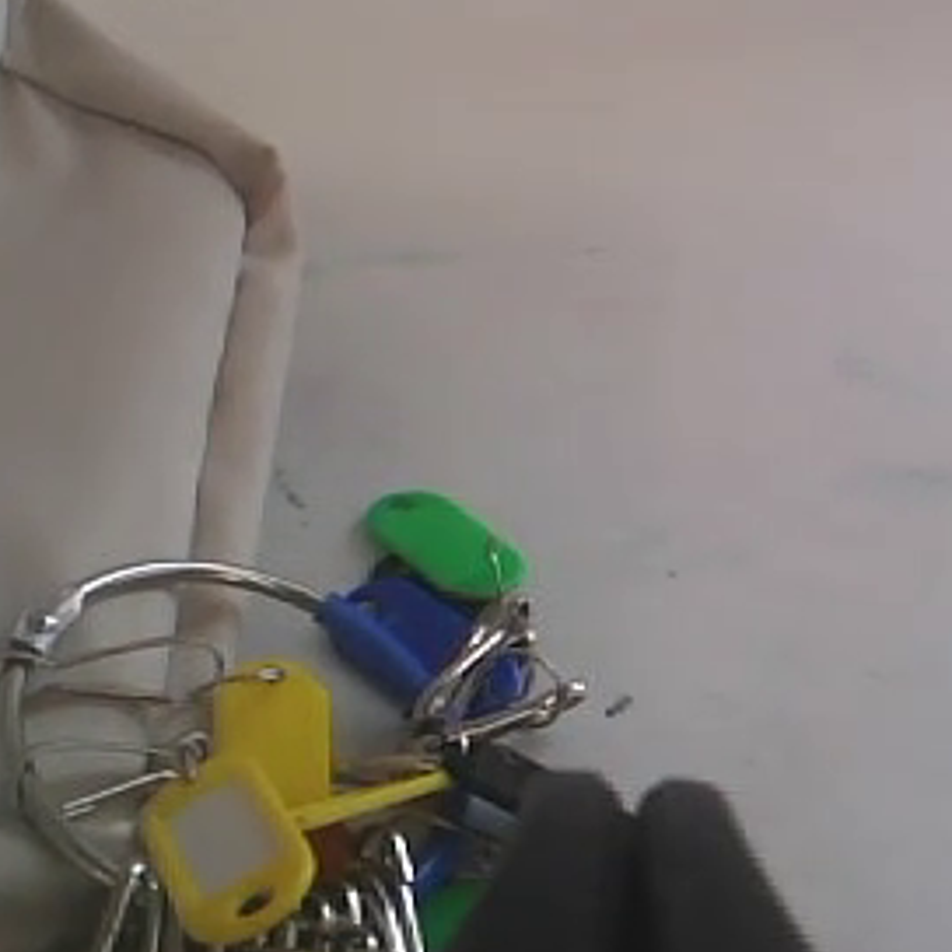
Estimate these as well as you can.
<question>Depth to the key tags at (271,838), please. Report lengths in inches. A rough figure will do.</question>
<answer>11 in</answer>
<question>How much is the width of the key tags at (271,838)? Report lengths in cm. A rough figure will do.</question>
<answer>2 cm</answer>
